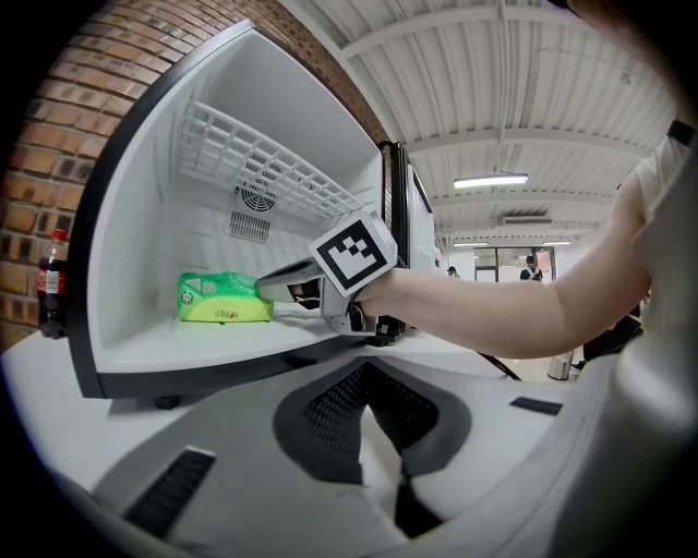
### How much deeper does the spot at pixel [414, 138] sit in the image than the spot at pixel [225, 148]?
160.1 centimetres.

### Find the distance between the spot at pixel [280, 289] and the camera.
19.2 centimetres.

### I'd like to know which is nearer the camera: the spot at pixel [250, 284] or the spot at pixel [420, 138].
The spot at pixel [250, 284].

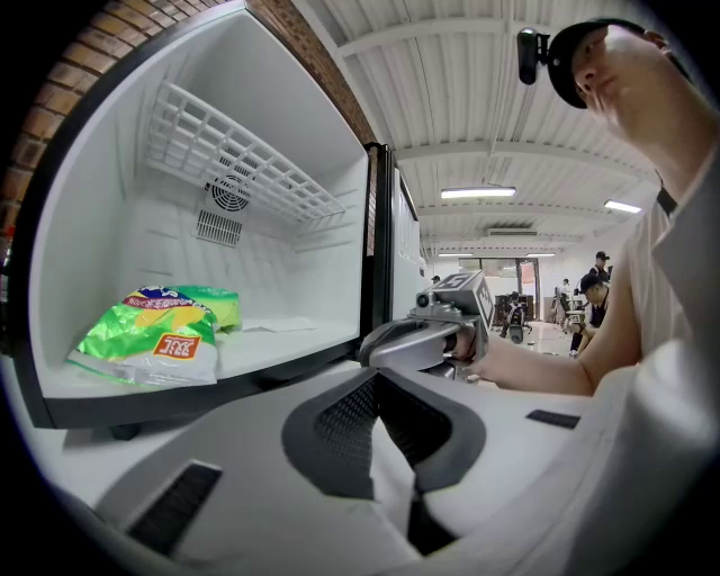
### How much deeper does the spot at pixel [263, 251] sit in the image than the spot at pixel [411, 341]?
19.3 centimetres.

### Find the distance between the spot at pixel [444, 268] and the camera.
396.1 centimetres.

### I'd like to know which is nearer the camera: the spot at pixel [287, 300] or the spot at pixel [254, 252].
The spot at pixel [254, 252].

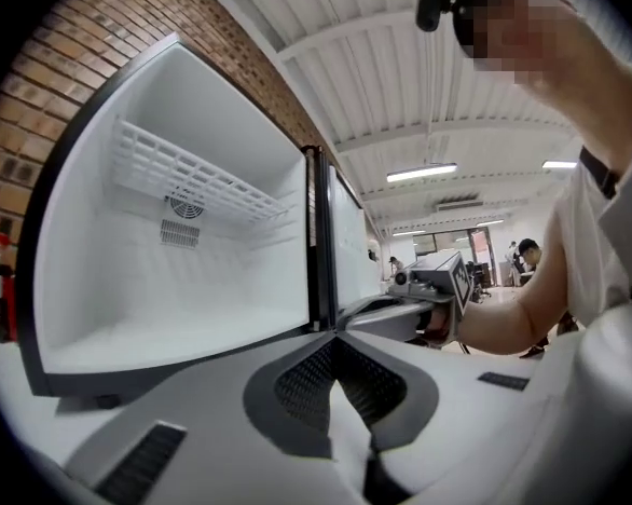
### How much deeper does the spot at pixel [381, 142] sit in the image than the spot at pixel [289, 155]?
159.5 centimetres.

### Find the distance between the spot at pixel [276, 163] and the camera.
34.5 centimetres.

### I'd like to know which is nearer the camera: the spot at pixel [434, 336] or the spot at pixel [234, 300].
The spot at pixel [434, 336].

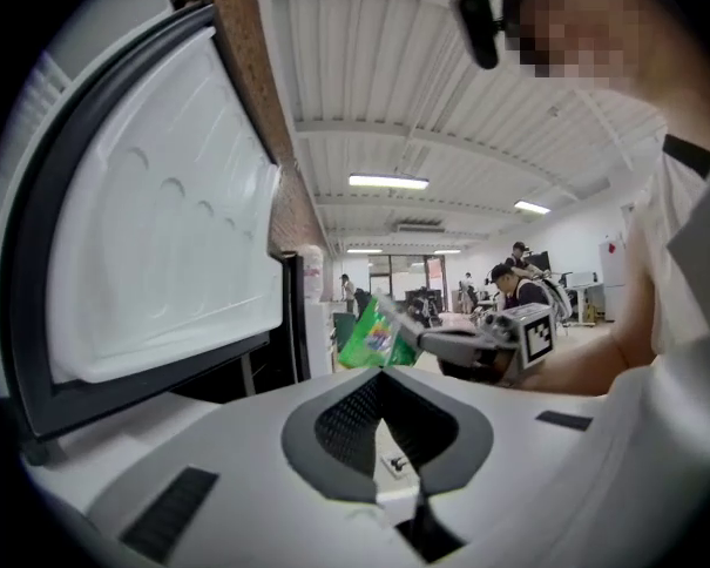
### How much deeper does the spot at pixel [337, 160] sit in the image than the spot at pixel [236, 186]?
204.0 centimetres.

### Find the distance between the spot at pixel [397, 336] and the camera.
22.6 centimetres.

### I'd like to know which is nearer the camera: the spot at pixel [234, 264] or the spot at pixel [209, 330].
The spot at pixel [209, 330].

